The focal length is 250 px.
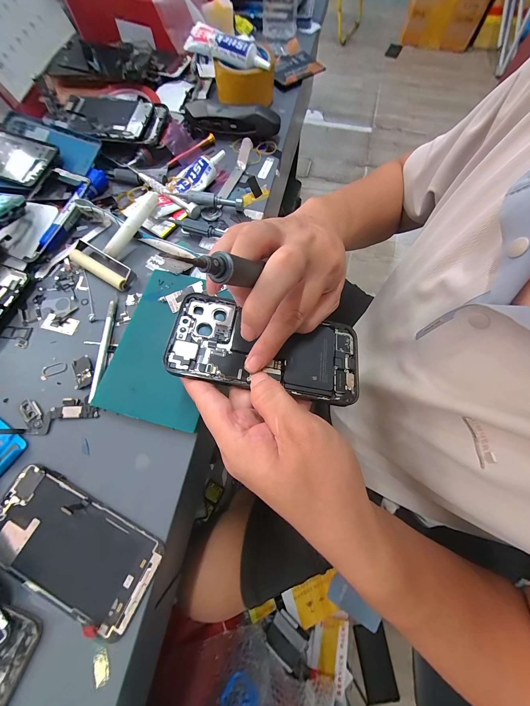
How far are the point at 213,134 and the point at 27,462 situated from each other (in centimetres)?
49.4

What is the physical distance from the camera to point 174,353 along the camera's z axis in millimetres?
199

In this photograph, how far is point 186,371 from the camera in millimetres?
196

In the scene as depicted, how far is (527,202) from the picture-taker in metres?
0.155

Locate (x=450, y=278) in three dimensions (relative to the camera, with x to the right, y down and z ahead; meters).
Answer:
(0.155, -0.062, 0.212)

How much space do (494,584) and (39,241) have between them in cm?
59.3

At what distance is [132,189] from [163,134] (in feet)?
0.304

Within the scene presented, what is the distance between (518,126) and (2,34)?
2.196 feet

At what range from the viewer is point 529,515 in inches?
5.69

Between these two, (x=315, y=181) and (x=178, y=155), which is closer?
(x=178, y=155)

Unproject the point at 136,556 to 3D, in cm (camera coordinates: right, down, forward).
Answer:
(-11.1, 17.6, 21.7)

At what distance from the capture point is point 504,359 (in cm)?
16.2

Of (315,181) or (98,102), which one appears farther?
(315,181)

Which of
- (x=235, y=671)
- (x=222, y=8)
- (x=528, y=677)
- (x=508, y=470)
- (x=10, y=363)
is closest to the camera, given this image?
(x=508, y=470)

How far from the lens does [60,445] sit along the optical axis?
248mm

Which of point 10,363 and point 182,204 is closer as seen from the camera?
point 10,363

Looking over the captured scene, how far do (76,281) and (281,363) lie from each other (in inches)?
11.22

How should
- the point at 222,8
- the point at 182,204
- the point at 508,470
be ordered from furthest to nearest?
the point at 222,8 → the point at 182,204 → the point at 508,470

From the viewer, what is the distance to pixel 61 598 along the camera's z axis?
0.207 metres

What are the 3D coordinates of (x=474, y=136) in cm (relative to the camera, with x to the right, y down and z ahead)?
(20.1, -20.7, 24.4)

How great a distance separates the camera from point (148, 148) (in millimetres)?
359

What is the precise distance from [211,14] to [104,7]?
0.195 metres

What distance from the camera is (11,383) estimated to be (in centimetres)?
26.9
